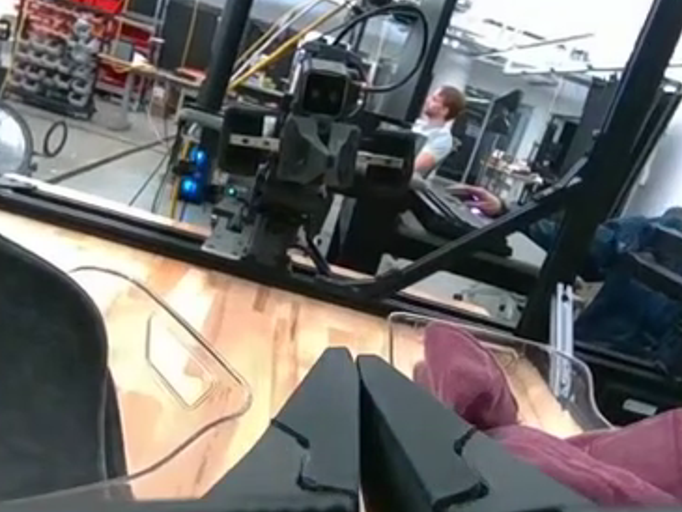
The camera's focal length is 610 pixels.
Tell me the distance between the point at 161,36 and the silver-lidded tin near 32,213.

Silver-lidded tin not found.

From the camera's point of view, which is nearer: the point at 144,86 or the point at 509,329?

The point at 509,329.

